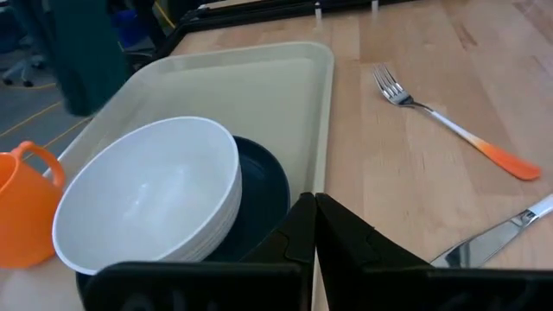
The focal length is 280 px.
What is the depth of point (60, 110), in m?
2.090
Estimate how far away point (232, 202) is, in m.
0.204
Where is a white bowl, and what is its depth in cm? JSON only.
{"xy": [150, 201], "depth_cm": 26.5}
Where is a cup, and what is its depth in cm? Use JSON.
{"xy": [29, 193], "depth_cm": 24.8}
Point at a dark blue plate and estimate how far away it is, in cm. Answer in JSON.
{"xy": [265, 189], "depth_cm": 26.7}
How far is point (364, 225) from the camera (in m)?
0.076
